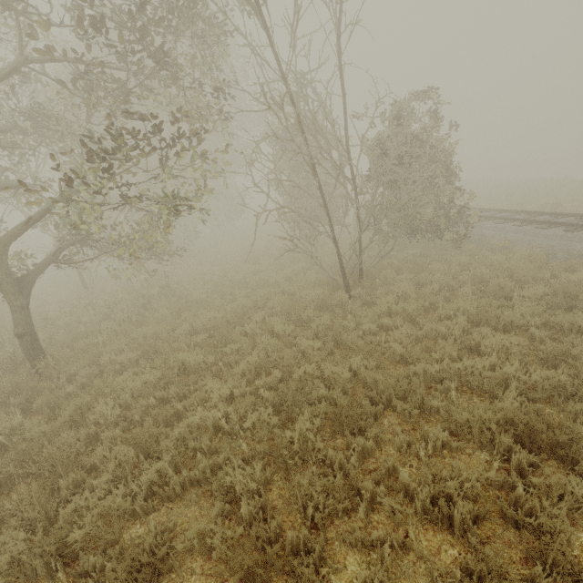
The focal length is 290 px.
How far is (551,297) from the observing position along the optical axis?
6871 millimetres

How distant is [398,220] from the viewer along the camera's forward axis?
11.3 metres

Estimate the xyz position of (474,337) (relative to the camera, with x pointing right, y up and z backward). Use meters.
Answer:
(3.75, -0.95, -5.99)

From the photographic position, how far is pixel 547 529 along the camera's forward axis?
2.76 m

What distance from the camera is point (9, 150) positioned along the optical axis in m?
8.20

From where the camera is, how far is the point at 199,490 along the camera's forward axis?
13.4ft

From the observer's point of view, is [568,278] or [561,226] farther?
[561,226]

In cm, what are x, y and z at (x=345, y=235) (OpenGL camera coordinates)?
(331, 343, -1783)

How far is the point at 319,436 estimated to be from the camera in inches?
170

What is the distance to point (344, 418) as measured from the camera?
442 centimetres

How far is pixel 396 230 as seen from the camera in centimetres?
1132

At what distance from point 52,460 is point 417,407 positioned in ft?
18.3

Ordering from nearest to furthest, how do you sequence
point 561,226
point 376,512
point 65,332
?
point 376,512 → point 65,332 → point 561,226

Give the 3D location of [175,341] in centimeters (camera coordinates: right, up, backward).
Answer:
(-331, -141, -830)

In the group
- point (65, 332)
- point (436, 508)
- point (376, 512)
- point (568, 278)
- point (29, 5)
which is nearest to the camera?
point (436, 508)

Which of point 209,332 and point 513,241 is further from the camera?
point 513,241

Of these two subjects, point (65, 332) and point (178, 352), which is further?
point (65, 332)

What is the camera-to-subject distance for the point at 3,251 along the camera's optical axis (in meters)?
6.61

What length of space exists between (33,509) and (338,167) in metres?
8.69

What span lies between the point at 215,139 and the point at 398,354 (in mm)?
17890

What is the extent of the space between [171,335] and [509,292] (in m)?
9.02

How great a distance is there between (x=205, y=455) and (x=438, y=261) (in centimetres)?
989
